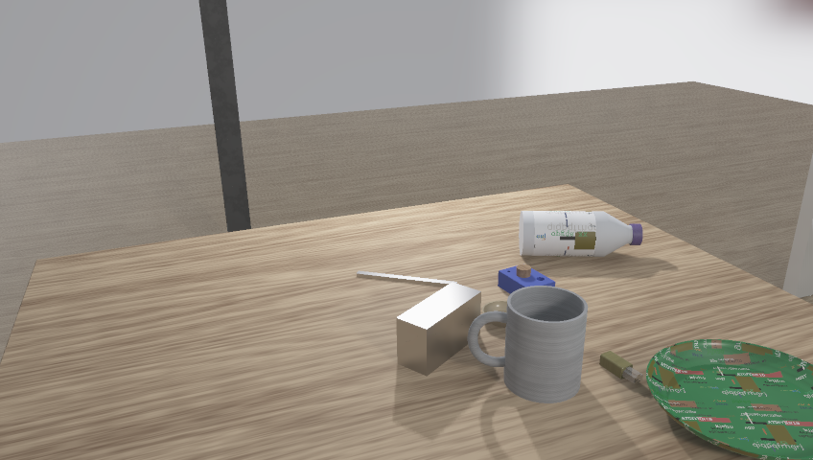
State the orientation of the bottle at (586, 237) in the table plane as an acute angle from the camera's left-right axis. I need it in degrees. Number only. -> 4
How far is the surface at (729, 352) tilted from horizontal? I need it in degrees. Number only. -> 39
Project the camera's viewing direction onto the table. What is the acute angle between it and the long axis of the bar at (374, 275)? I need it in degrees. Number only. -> 74
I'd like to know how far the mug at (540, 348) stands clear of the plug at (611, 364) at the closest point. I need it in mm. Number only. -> 31
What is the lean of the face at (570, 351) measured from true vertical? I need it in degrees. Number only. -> 0
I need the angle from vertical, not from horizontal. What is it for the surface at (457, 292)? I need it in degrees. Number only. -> 90
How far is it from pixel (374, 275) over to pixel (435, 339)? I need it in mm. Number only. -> 228
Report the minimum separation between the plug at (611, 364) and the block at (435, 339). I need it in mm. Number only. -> 132
